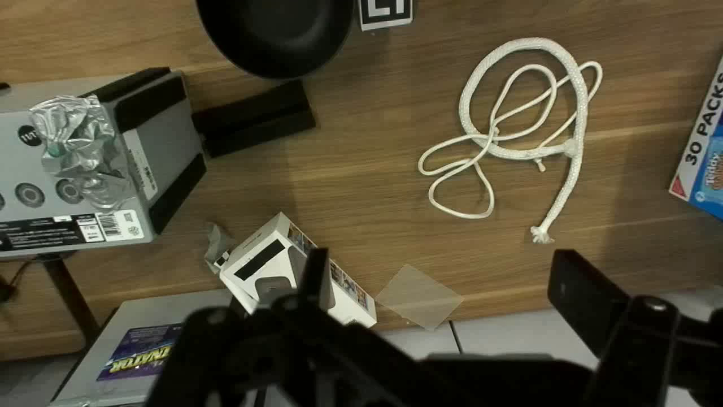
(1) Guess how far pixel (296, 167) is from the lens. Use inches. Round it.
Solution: 24 in
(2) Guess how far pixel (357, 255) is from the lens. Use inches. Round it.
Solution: 27 in
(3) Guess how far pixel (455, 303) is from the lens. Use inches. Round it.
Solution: 29 in
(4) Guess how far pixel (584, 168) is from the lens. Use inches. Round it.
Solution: 25 in
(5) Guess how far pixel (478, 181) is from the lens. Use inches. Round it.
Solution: 25 in
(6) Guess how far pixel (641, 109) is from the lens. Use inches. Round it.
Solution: 23 in
